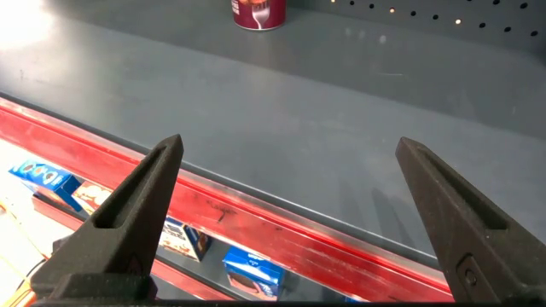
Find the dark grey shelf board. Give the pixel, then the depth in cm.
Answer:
(299,101), 26.6 cm

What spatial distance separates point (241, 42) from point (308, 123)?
0.508 feet

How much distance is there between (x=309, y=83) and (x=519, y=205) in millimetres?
196

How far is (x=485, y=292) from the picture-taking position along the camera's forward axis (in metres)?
0.07

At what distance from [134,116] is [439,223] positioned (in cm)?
24.9

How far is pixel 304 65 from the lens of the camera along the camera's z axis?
1.000 feet

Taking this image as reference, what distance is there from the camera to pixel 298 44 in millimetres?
333

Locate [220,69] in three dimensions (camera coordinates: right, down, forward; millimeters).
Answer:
(-55, -90, 300)

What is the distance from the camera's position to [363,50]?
1.066 feet

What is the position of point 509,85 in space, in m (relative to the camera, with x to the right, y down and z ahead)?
(0.243, -0.068, 0.281)

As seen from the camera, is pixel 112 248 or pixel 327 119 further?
pixel 327 119

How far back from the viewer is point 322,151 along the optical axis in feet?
0.74

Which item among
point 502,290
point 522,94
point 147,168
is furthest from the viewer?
point 522,94

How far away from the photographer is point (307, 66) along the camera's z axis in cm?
30.2

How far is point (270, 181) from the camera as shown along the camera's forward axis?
8.19 inches

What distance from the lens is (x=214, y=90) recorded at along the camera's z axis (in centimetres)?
27.7

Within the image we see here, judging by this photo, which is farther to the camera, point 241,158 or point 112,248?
point 241,158

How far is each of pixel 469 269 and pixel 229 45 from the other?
1.042ft
